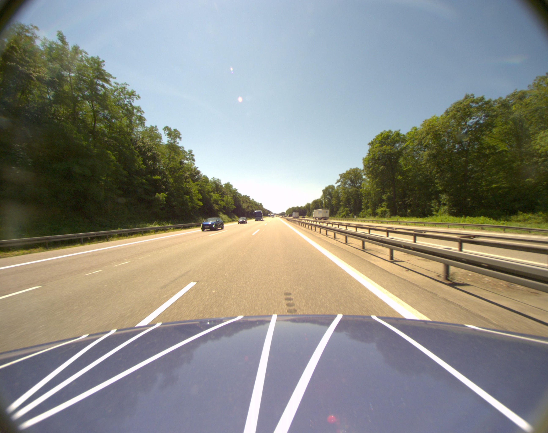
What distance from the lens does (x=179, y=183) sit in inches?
1274

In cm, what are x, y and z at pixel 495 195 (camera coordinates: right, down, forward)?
(4240, -444, 3709)

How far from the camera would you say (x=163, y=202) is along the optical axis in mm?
28800

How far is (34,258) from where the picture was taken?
9.26m

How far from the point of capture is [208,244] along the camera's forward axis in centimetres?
1205

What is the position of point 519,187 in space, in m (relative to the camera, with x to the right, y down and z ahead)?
(38.92, -4.93, 30.68)

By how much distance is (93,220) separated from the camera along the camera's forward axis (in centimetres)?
1827

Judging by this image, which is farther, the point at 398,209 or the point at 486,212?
the point at 398,209

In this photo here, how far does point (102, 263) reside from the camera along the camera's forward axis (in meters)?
7.56

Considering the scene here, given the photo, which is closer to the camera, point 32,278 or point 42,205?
point 32,278

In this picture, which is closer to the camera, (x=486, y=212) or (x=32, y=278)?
(x=32, y=278)

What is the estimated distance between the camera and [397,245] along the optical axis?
9.96m

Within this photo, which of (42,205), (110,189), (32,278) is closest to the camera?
(32,278)

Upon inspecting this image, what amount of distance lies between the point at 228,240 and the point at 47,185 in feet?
49.6

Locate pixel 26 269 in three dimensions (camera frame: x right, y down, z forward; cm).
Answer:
(-909, 185, 703)

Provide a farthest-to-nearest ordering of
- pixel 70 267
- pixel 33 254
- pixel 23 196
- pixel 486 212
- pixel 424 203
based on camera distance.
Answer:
1. pixel 424 203
2. pixel 486 212
3. pixel 23 196
4. pixel 33 254
5. pixel 70 267

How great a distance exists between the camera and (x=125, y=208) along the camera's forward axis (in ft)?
80.4

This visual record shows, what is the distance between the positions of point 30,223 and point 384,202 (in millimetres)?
79149

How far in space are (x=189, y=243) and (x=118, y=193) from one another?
16.4 meters

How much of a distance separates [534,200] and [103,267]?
5049 cm

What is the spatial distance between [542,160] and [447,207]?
43.1 ft

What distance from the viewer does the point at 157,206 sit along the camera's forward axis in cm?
2825

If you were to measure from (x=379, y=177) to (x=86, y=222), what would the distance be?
2810 inches
